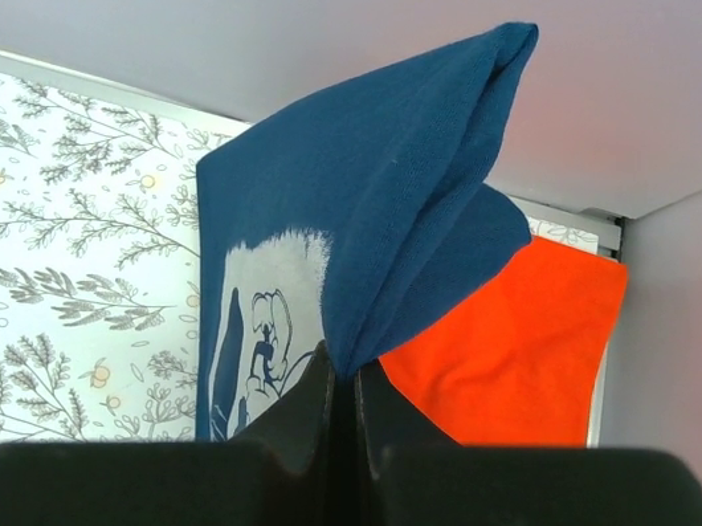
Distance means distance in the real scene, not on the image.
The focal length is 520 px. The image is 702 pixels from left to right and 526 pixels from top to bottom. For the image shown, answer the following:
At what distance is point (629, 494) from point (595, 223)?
0.449m

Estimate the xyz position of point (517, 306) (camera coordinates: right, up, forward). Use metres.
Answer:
(0.120, -0.032, 0.373)

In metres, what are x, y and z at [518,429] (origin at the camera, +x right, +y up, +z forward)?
(0.116, -0.115, 0.354)

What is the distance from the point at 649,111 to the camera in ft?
0.963

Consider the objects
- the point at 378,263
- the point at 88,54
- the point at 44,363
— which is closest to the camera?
the point at 378,263

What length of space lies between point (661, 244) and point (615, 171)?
0.082m

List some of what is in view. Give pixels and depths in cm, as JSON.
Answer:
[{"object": "orange-red shirt", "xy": [510, 345], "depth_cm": 36.7}, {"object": "navy shirt", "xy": [364, 225], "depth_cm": 12.5}]

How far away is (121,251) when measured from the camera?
0.350m

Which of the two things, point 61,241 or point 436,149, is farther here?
point 61,241

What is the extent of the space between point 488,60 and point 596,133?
23.5 cm

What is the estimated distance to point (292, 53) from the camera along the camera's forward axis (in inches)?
12.05

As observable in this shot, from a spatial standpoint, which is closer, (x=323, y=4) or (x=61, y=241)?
(x=323, y=4)

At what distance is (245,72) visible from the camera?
33.6 cm

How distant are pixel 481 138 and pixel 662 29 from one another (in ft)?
0.548

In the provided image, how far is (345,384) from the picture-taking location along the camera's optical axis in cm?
10.8

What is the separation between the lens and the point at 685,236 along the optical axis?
1.245 feet

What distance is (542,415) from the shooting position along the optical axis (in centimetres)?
36.0

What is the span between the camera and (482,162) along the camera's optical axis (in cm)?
13.3
